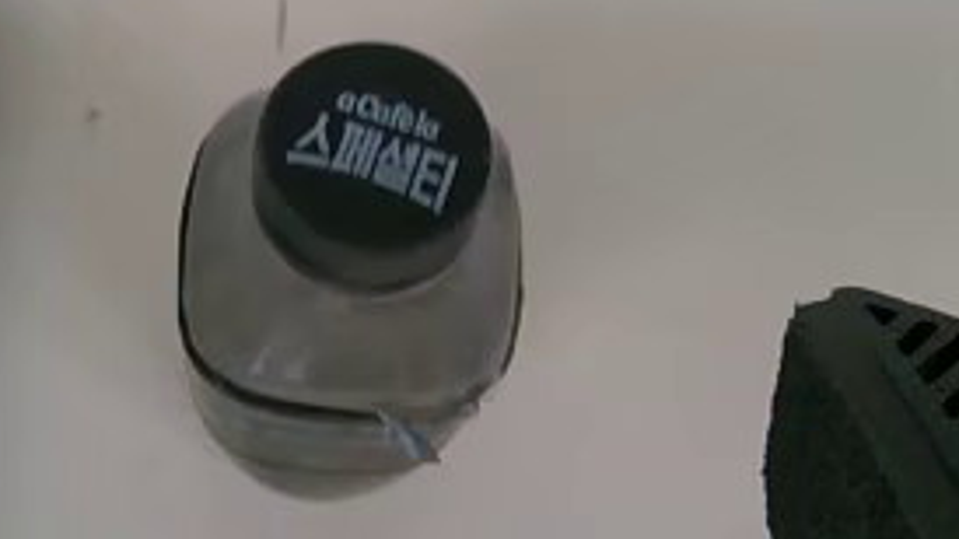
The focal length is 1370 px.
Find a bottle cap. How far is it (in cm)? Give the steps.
Location: (376, 145)
Edges: (346, 286), (394, 46)
Size in the image = √((394 - 346)² + (286 - 46)²) = 245 px
True size ≈ 4.1 cm
Depth = focal length × true size / size in the image = 1370 × 4.1 / 245 = 22.9 cm
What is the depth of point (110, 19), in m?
0.408
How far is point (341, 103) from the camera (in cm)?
22.5
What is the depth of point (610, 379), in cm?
38.1
